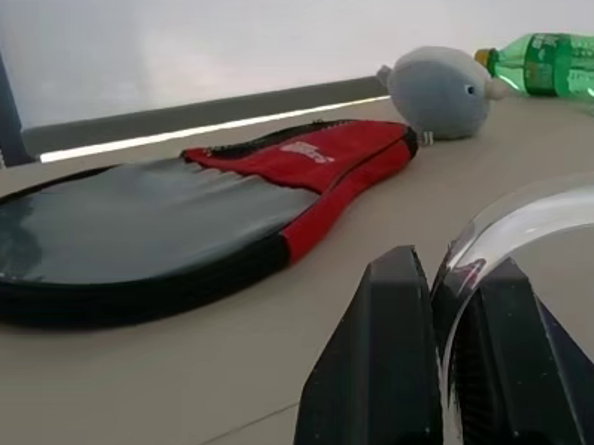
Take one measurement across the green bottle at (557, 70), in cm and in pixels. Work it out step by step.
Physical size ~ 5.8 cm
Edge pixels: (557, 35), (557, 94)
Size in the image = 94 - 35 = 59 px
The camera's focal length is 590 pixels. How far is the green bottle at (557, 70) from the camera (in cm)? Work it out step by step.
Distance = focal length * physical size / size in the image = 590 * 5.8 / 59 = 58.0 cm
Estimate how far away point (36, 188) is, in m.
0.348
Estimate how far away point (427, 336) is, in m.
0.069
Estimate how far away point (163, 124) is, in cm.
68.5
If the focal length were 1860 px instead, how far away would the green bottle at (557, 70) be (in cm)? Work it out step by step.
Distance = focal length * physical size / size in the image = 1860 * 5.8 / 59 = 182.8 cm
